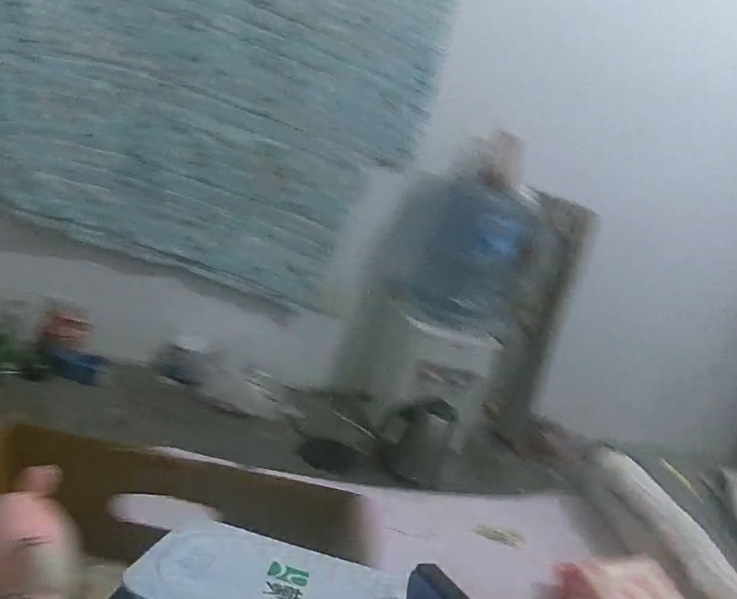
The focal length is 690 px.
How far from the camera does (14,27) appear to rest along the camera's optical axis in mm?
1501

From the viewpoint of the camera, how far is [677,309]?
86.22 inches

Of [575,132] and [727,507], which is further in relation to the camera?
[575,132]

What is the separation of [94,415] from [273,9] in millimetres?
1129

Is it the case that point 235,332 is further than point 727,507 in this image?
Yes

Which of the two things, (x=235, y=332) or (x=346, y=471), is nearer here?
(x=346, y=471)

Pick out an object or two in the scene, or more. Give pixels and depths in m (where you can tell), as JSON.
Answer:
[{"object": "wipes pack", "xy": [620, 593], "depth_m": 0.579}, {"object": "blue hanging cloth", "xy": [189, 70], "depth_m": 1.666}, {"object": "pink soft toy", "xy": [24, 547], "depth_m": 0.359}, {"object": "water dispenser", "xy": [464, 308]}]

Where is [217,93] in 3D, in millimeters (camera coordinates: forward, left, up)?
(1703, 376, 544)

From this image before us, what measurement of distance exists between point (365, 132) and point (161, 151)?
54.0cm

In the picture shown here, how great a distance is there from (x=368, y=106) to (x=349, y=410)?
855mm

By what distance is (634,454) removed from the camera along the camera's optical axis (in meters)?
0.817

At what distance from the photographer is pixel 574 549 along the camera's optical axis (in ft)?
2.393

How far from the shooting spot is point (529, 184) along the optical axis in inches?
76.90

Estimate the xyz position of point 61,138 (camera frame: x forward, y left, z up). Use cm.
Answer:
(162.2, 77.3, 44.0)

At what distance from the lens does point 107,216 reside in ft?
5.627

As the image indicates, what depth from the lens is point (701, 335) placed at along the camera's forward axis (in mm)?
2246

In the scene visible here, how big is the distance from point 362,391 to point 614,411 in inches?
35.52

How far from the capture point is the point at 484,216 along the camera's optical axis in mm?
1750
